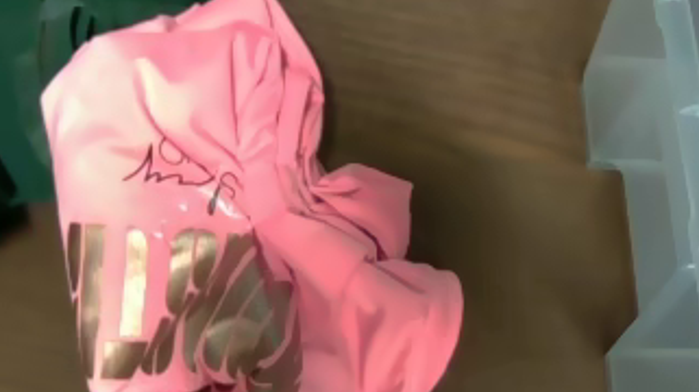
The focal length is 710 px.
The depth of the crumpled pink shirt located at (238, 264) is 11.2 in.
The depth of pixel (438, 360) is 11.6 in.
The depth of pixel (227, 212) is 11.9 in.
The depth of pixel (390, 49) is 16.0 in.
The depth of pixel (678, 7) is 10.0 in.
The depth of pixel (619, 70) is 13.2 in.
